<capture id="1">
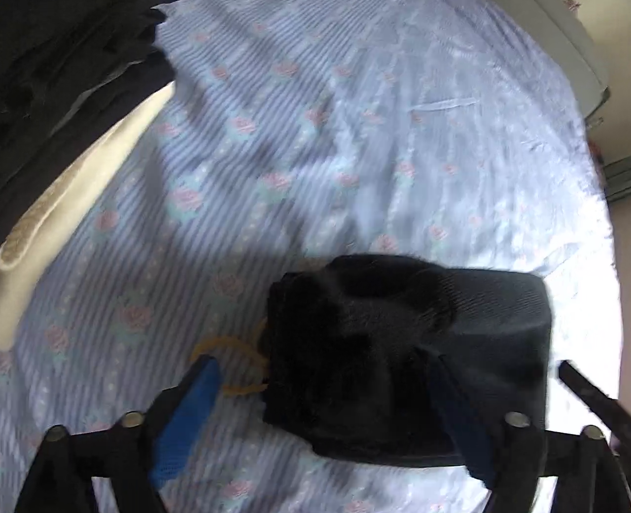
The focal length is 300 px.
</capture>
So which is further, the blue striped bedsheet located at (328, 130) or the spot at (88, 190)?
blue striped bedsheet located at (328, 130)
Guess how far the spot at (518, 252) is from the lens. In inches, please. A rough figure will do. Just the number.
14
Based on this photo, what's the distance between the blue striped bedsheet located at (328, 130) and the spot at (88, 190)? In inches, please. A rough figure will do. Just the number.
8
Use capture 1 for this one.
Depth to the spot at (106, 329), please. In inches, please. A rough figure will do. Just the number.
6
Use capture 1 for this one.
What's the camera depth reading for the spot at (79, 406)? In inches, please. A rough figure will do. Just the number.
6
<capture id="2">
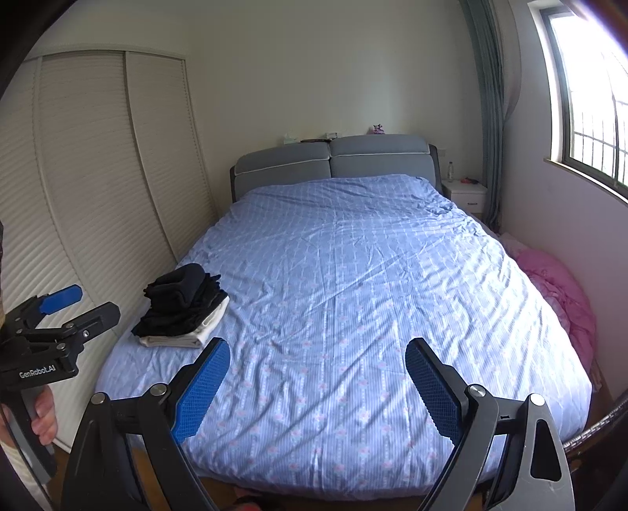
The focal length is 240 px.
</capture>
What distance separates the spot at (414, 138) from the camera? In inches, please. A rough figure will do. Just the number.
72
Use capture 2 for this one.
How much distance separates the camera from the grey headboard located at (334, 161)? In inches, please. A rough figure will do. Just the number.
76
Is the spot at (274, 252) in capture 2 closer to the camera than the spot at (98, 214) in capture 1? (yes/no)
No
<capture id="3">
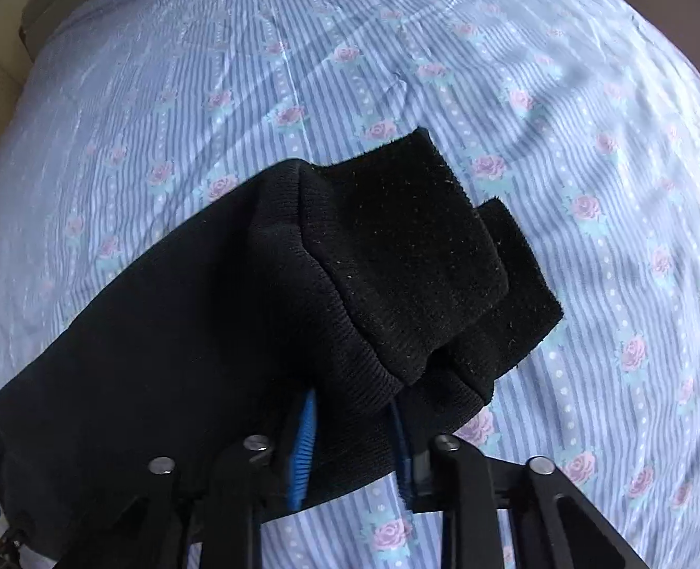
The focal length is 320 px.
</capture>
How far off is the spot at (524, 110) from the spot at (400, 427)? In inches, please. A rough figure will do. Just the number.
9
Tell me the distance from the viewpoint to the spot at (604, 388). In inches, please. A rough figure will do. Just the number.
6
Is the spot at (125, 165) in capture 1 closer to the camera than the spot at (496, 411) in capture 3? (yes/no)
No
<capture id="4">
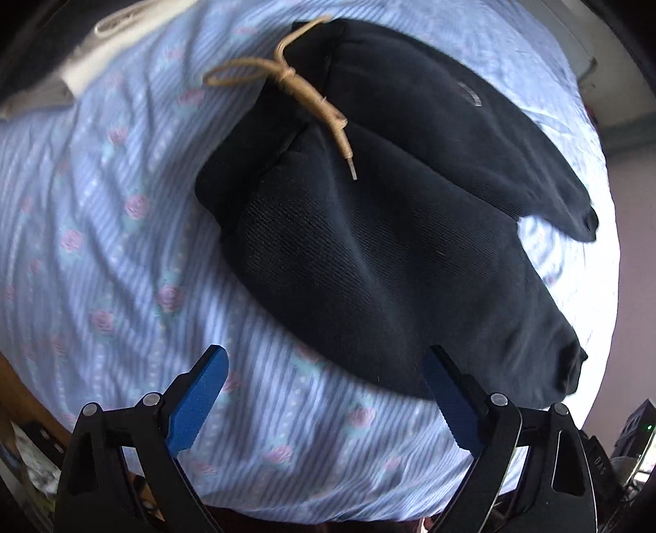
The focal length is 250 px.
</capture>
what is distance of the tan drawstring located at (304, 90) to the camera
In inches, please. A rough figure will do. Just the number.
4
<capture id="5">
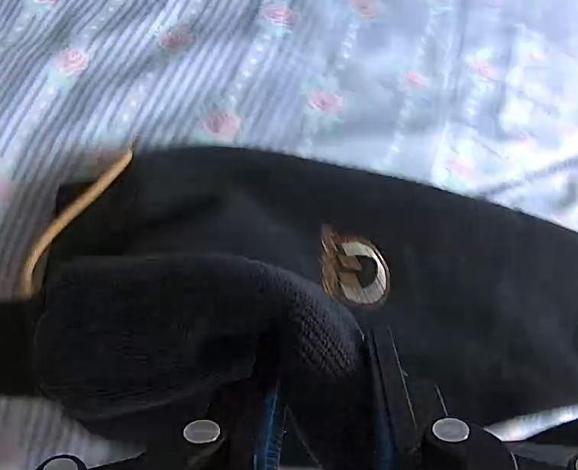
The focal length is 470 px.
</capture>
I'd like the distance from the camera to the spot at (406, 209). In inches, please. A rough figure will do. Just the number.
11
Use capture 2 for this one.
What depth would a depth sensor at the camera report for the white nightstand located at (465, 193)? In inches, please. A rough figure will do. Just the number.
73
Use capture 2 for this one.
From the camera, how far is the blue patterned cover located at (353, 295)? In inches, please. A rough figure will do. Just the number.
32
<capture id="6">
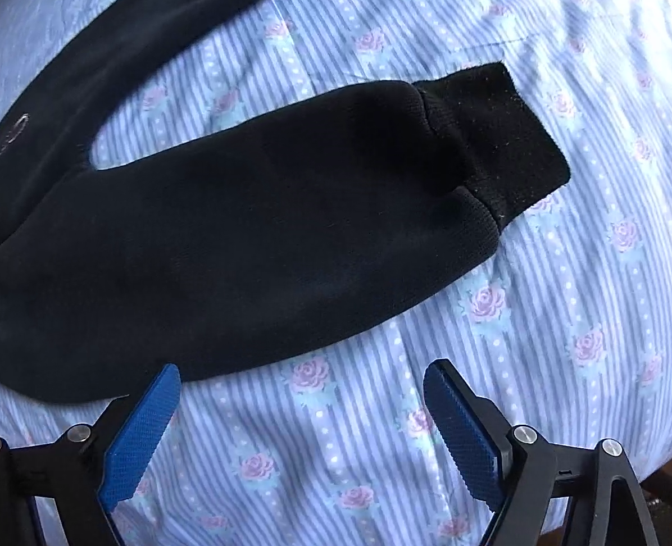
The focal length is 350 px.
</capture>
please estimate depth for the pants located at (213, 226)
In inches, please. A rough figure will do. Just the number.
7
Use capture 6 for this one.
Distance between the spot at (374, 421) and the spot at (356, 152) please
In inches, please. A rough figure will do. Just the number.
6
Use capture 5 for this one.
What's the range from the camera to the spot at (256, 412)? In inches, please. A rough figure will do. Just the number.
3
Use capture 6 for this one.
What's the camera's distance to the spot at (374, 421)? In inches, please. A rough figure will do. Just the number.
7
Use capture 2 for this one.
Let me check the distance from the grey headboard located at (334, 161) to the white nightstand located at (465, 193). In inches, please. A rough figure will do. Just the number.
49
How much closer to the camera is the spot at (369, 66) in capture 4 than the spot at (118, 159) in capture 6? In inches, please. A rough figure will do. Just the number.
3
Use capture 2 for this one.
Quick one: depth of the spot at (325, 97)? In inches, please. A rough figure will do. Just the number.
73
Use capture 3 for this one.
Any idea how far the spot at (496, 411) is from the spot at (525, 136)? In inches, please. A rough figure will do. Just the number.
7
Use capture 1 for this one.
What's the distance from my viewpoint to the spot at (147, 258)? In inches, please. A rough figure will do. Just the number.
7
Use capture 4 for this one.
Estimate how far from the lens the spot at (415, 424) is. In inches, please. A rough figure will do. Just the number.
7
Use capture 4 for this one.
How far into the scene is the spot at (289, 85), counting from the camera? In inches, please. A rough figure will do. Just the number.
4
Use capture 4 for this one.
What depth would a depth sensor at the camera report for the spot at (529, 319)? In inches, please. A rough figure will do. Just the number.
7
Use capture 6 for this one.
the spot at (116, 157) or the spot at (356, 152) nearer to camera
spot at (356, 152)
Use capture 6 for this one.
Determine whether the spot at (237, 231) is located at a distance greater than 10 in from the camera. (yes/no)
No
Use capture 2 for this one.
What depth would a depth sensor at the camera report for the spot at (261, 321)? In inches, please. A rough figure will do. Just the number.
31
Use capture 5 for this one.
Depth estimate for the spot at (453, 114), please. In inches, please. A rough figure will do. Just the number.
13
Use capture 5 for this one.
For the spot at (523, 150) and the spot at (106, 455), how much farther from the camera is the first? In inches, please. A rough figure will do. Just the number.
4
